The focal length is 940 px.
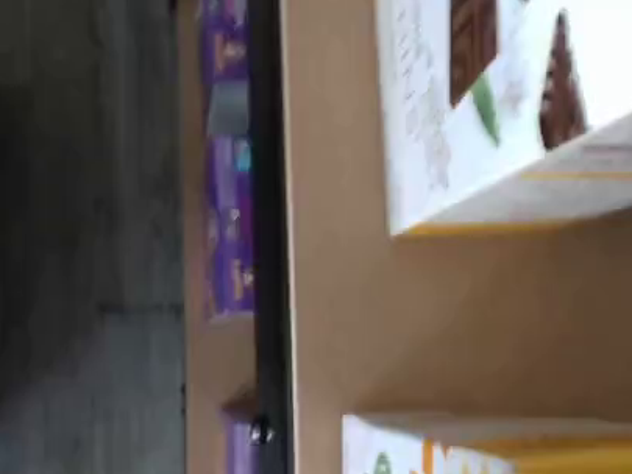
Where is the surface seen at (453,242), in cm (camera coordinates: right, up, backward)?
(4.1, -0.2, -27.8)

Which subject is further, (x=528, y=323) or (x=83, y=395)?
(x=83, y=395)

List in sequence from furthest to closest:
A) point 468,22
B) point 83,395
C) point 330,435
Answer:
point 83,395, point 330,435, point 468,22

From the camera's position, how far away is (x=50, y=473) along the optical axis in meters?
0.93

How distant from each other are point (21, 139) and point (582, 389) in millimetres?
799

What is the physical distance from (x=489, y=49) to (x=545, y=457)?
8.4 cm

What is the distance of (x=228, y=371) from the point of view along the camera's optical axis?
89.8 centimetres

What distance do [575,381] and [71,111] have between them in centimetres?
79.6

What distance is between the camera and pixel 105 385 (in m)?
0.95

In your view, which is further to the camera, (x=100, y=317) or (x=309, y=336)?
(x=100, y=317)

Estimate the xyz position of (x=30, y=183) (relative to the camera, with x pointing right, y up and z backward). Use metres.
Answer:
(-0.288, 0.055, -0.962)

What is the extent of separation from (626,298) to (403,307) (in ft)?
0.23

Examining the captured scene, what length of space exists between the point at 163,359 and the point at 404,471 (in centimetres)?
79.0

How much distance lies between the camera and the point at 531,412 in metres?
0.28

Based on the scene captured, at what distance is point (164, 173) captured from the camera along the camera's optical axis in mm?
989

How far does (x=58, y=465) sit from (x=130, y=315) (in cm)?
15.6

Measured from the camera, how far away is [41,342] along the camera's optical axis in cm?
94.1

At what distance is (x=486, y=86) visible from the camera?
0.19 meters

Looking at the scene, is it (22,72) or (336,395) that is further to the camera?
(22,72)

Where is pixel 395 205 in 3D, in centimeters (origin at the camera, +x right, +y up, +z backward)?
(2.3, 0.9, -26.8)

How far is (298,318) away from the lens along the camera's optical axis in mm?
267

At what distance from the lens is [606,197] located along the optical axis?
8.51 inches

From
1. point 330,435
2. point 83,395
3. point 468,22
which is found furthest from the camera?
point 83,395
